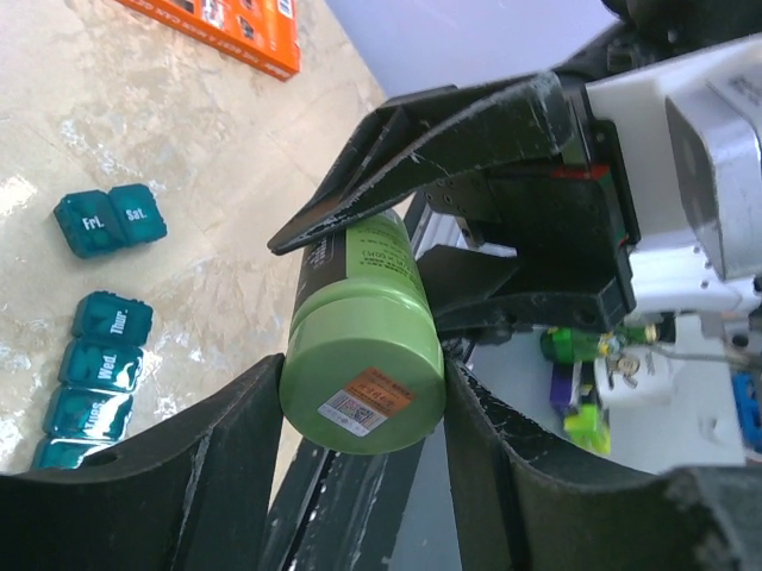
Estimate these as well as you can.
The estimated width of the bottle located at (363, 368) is 0.05 m.
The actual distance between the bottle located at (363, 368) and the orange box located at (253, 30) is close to 0.42 m.
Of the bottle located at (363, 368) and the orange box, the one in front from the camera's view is the bottle.
